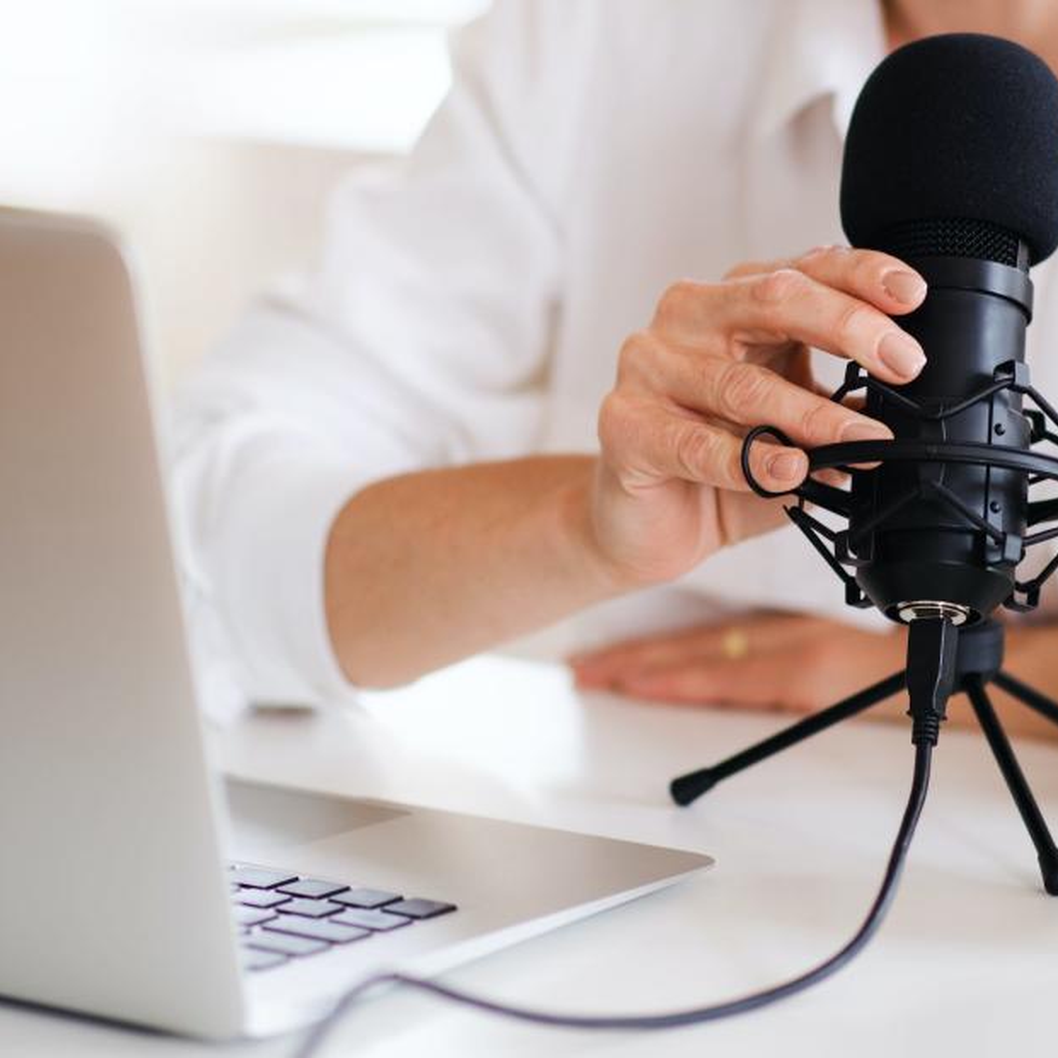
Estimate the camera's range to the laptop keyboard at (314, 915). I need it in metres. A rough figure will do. 0.71
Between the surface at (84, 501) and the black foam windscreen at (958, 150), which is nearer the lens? surface at (84, 501)
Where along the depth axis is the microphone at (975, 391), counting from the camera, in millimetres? 738
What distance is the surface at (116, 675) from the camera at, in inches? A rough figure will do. 25
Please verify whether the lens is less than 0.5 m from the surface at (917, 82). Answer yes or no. No.
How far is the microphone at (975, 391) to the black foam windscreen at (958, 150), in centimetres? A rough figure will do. 7
